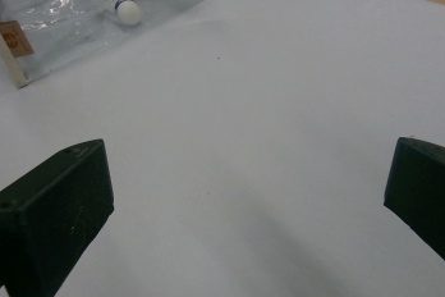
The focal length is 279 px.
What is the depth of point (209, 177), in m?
0.187
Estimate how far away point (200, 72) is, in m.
0.259
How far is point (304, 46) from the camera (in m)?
0.262
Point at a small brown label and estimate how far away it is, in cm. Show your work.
Pixel: (14, 40)
Edge pixels: (5, 43), (23, 33)
Span in pixels = √((23 - 5)² + (43 - 33)²) = 21 px
Real span ≈ 1.8 cm
Distance from the camera = focal length × real span / span in pixels = 279 × 1.8 / 21 = 23.9 cm
